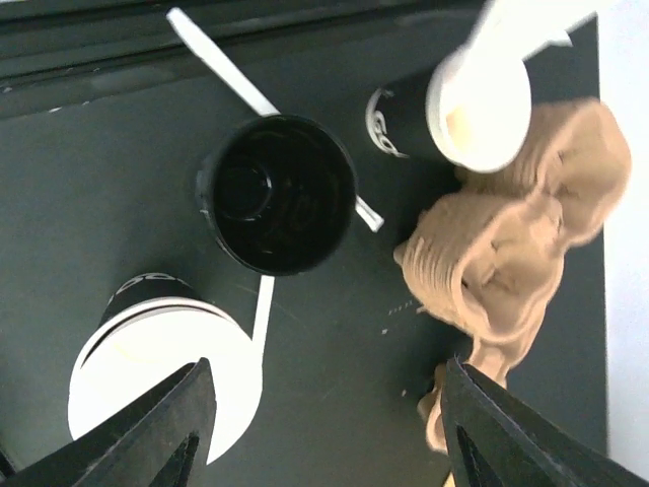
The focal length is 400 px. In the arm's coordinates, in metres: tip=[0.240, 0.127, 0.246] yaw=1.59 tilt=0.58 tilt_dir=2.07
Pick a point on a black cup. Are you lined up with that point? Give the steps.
Black cup: at (278, 190)
Going straight down, the gripper lands at: (173, 239)
Gap right in the picture ≈ 0.075 m
Gap up in the picture ≈ 0.036 m
Picture right, in the arm's axes = (cos(yaw), sin(yaw)) = (cos(1.59), sin(1.59)) = (-0.019, 1.000)
Picture up, in the arm's axes = (-sin(yaw), cos(yaw)) = (-1.000, -0.019)
Move = gap right × picture right + gap up × picture up = 0.075 × (-0.019, 1.000) + 0.036 × (-1.000, -0.019) = (-0.037, 0.074) m
Goal = tip + move = (0.240, 0.127) + (-0.037, 0.074) = (0.203, 0.201) m
Length of the move = √((-0.037)² + 0.074²) = 0.083 m
Lined up (within 0.02 m)? 0.083 ≥ 0.02, so no
